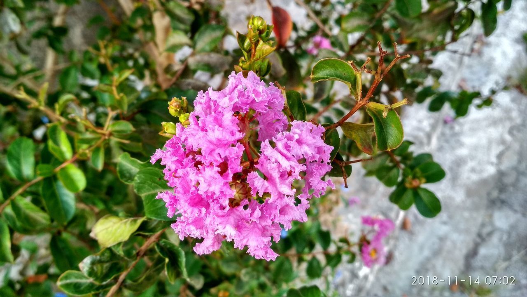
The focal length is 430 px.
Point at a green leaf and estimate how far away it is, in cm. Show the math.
Position in the image: (114, 229)
Edge pixels: (90, 236), (144, 220)
Apparent size = √((144 - 90)² + (236 - 220)²) = 56 px
Real size ≈ 4.4 cm
Depth = focal length · real size / apparent size = 430 · 4.4 / 56 = 33.8 cm
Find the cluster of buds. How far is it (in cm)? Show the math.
Position in the image: (255, 47)
Edge pixels: (253, 71), (258, 16)
Apparent size = √((258 - 253)² + (71 - 16)²) = 55 px
Real size ≈ 3.7 cm
Depth = focal length · real size / apparent size = 430 · 3.7 / 55 = 28.9 cm
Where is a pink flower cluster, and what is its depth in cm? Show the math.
Position in the image: (239, 168)
Edge pixels: (199, 253), (278, 89)
Apparent size = √((278 - 199)² + (253 - 89)²) = 182 px
Real size ≈ 11.4 cm
Depth = focal length · real size / apparent size = 430 · 11.4 / 182 = 26.9 cm
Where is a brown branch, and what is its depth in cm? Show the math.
Position in the image: (133, 265)
Edge pixels: (107, 296), (163, 229)
Apparent size = √((163 - 107)² + (296 - 229)²) = 87 px
Real size ≈ 7.2 cm
Depth = focal length · real size / apparent size = 430 · 7.2 / 87 = 35.6 cm
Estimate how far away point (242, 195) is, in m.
0.270
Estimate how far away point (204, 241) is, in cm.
28.3
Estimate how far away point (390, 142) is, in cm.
27.5
